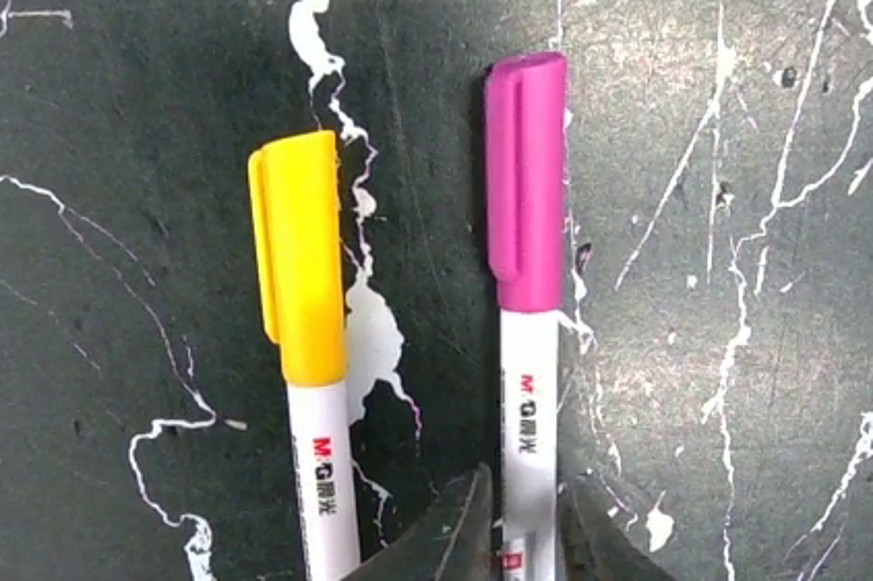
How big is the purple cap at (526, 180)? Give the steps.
True size ~ 3.8 cm
Opposite edges: (526, 56), (526, 311)
Size in pixels = 311 - 56 = 255 px
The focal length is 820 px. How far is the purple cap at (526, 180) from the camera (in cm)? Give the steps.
Distance = focal length * true size / size in pixels = 820 * 3.8 / 255 = 12.2 cm
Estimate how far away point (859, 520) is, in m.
0.170
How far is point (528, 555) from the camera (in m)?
0.147
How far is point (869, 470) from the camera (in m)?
0.166
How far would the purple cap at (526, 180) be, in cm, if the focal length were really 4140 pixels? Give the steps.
Distance = focal length * true size / size in pixels = 4140 * 3.8 / 255 = 61.7 cm
